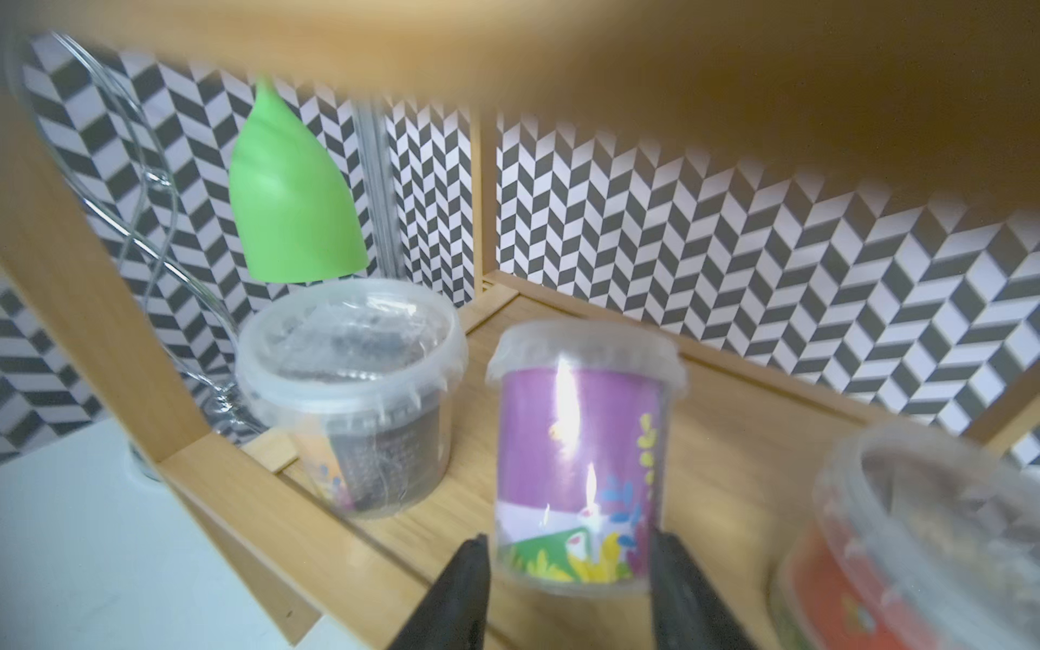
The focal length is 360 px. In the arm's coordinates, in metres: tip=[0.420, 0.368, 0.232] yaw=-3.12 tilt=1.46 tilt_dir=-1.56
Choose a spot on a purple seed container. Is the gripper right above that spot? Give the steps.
Purple seed container: pixel (582, 455)
Spot straight below the gripper: (551, 548)
Gap right in the picture ≈ 0.006 m
Gap up in the picture ≈ 0.012 m
Picture right, in the arm's axes = (cos(yaw), sin(yaw)) = (cos(-3.12), sin(-3.12)) = (-1.000, -0.022)
Picture up, in the arm's axes = (-sin(yaw), cos(yaw)) = (0.022, -1.000)
Move = gap right × picture right + gap up × picture up = 0.006 × (-1.000, -0.022) + 0.012 × (0.022, -1.000) = (-0.006, -0.012) m
New position = tip + move = (0.420, 0.368) + (-0.006, -0.012) = (0.414, 0.356) m
Length of the move = √((-0.006)² + (-0.012)²) = 0.013 m
Lined up (within 0.02 m)? 0.013 < 0.02, so yes
